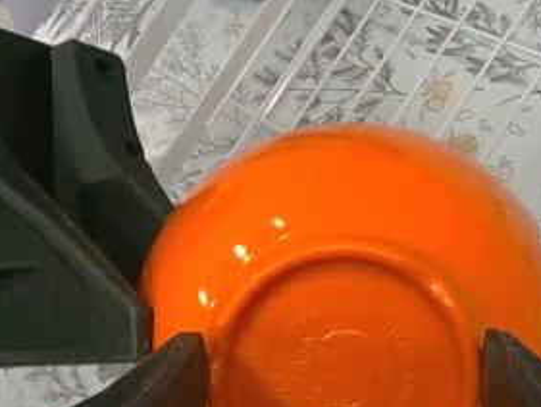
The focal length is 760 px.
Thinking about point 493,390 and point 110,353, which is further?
point 110,353

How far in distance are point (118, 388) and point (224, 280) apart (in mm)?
47

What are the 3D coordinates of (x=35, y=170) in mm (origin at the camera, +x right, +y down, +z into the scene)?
(-70, -9, 237)

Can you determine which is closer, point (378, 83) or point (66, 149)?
point (66, 149)

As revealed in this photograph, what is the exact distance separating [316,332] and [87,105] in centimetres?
12.4

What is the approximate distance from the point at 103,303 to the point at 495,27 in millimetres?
293

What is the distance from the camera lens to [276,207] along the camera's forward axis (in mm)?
161

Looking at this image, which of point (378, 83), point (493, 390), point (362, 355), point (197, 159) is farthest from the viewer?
point (197, 159)

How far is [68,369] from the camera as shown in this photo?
49.1 cm

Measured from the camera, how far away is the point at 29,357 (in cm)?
17.6

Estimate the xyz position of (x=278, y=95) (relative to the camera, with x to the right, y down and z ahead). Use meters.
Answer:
(0.006, -0.064, 0.463)

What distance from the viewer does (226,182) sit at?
0.566 feet

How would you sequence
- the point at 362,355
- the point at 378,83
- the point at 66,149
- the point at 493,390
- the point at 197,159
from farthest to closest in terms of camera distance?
1. the point at 197,159
2. the point at 378,83
3. the point at 66,149
4. the point at 362,355
5. the point at 493,390

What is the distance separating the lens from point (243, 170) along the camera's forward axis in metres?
0.173

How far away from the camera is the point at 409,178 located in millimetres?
163

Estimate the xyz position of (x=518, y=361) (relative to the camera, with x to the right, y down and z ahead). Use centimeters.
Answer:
(4.0, 2.6, 11.8)

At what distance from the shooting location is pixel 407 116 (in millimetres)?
403

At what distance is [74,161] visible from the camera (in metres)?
0.238

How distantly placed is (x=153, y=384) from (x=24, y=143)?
14.2cm

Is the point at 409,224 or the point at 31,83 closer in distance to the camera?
the point at 409,224

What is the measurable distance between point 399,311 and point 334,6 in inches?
13.66

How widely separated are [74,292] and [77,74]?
0.096 m

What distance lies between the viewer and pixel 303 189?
0.162m
